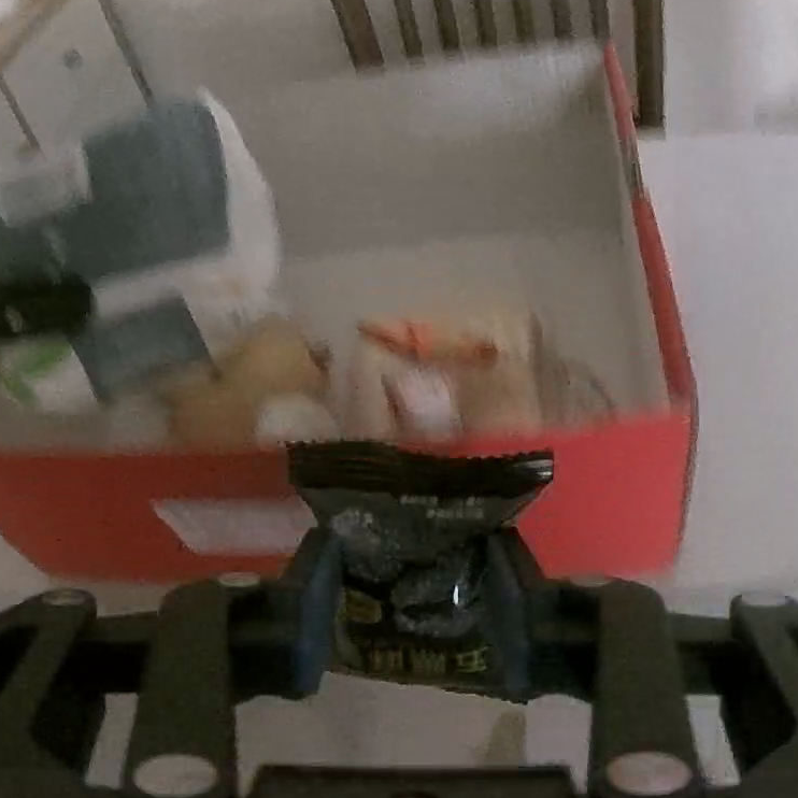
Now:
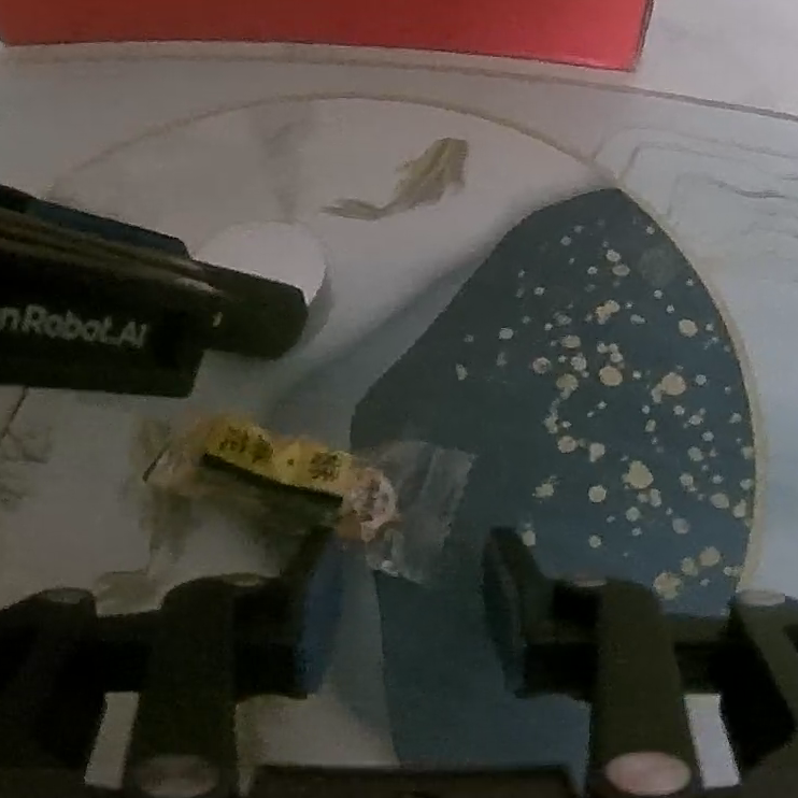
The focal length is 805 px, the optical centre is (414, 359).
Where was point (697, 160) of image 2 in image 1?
hidden
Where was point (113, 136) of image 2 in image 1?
hidden
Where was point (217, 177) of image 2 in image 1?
hidden
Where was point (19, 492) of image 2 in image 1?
out of view
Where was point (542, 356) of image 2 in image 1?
out of view
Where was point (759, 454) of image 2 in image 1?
out of view
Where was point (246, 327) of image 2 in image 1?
out of view
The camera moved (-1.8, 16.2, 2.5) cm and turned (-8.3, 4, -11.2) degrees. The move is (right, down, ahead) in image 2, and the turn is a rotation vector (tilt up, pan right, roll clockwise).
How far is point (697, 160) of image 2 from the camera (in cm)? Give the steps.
Same point in image 1: hidden, so can't triangulate
Estimated depth ≈ 25.3 cm
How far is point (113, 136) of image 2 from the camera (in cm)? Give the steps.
Same point in image 1: hidden, so can't triangulate
Estimated depth ≈ 27.2 cm
